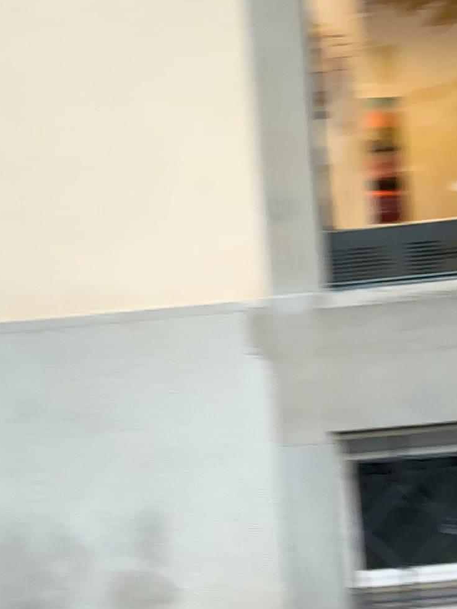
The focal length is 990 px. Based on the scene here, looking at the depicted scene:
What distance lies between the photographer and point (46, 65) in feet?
9.31

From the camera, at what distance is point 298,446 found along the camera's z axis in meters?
2.91

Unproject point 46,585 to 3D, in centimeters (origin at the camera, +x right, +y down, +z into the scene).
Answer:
(-54, 84, 290)

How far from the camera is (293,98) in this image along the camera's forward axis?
2.86 meters

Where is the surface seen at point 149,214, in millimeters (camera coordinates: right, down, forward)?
(-230, -260, 2866)

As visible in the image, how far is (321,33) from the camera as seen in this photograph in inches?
113

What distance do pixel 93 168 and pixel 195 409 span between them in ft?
2.50

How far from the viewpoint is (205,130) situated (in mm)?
2861

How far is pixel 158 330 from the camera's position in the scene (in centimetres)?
288

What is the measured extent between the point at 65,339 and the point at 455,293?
3.73 ft

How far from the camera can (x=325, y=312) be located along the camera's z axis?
9.48 ft

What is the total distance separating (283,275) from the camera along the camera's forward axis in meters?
2.89

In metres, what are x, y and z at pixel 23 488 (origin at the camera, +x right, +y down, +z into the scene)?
(-0.61, 0.55, 2.89)

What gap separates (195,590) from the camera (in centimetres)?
292
